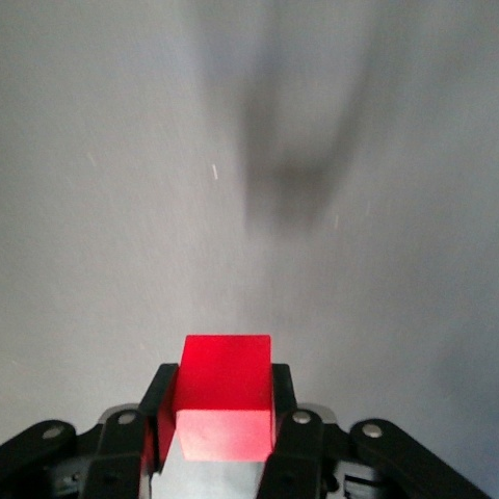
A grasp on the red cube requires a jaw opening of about 0.034 m.
